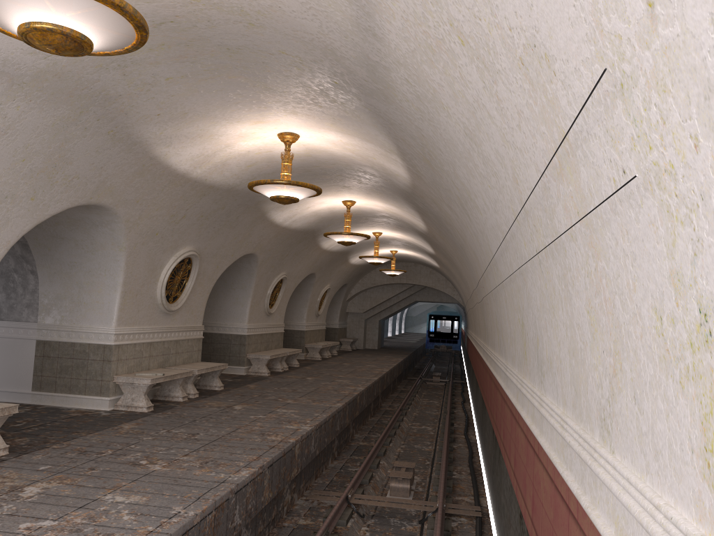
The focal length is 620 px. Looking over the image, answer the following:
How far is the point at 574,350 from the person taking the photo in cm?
248

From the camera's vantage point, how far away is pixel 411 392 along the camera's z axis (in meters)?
20.5

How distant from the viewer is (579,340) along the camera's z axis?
2.36 m

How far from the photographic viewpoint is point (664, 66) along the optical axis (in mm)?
1110

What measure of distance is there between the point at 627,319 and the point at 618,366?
215mm

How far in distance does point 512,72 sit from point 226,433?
6.79 meters

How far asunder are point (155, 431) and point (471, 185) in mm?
5337

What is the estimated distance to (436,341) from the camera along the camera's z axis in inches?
1514

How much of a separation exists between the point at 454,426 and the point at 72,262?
9.92 metres

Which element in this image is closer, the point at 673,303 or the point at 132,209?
the point at 673,303

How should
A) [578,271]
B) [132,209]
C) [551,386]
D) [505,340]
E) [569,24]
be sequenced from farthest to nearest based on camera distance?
[132,209], [505,340], [551,386], [578,271], [569,24]

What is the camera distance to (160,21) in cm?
522

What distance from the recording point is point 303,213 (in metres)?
13.7

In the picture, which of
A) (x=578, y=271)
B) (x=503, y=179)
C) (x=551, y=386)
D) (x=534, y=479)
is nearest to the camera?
(x=578, y=271)

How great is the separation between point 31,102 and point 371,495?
6.52 m

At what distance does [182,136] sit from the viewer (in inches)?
307

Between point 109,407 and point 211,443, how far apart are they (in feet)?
9.00

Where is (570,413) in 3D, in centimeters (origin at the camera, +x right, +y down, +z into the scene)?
(91, 62, 264)

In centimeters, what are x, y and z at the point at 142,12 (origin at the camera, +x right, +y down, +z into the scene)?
(-176, -209, 507)

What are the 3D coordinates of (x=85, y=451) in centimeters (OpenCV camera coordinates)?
(-293, 198, 668)

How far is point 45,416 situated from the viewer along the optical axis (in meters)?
8.52

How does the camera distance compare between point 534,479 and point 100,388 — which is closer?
point 534,479
